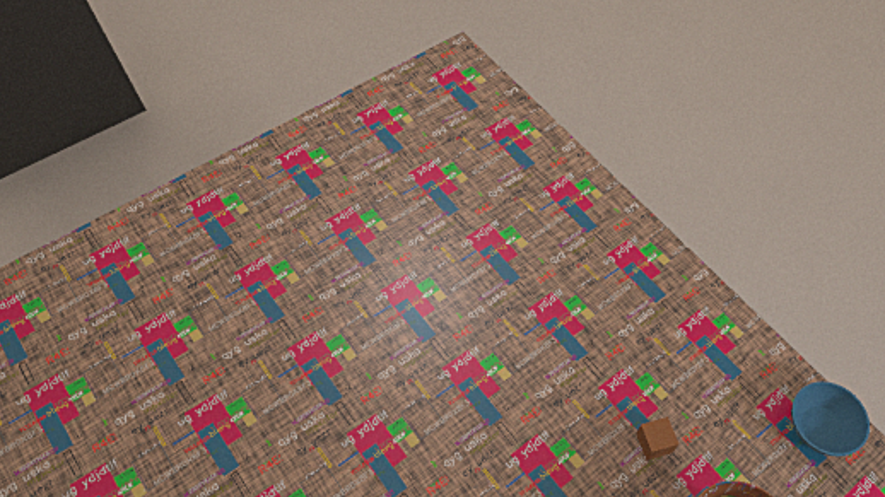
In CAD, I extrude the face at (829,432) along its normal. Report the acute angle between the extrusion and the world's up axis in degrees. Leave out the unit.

1

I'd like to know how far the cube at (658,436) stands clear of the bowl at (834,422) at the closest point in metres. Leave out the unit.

0.161

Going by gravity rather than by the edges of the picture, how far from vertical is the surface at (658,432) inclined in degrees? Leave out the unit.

90

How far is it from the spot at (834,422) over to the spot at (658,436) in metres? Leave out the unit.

0.257

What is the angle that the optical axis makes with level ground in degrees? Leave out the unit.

58

